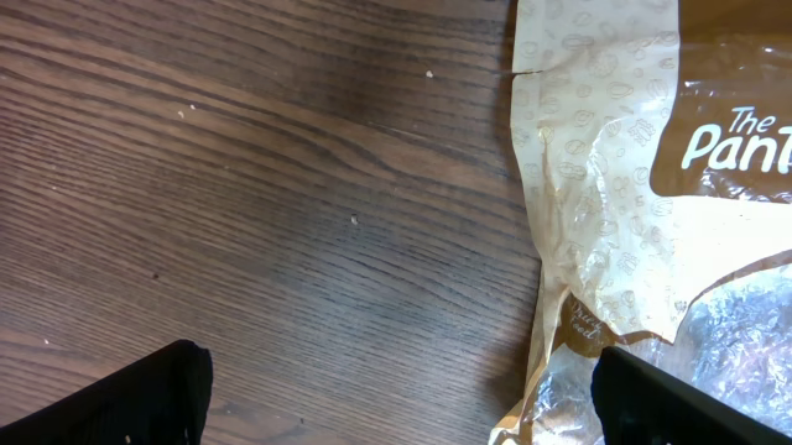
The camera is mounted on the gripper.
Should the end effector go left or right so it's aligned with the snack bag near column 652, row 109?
Right.
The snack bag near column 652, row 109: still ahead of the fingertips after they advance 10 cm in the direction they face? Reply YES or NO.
NO.
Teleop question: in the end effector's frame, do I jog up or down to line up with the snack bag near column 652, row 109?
Up.
